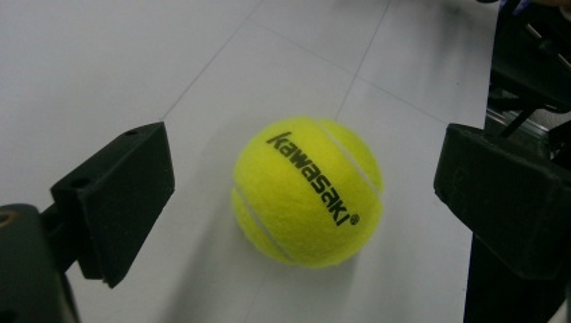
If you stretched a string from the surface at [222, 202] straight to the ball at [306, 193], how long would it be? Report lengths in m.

approximately 0.065 metres

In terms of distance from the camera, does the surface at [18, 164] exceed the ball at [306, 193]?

yes

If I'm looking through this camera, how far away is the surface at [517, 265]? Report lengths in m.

approximately 0.065 metres

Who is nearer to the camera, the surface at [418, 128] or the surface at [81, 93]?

the surface at [81, 93]

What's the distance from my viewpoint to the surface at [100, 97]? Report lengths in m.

approximately 0.161 metres

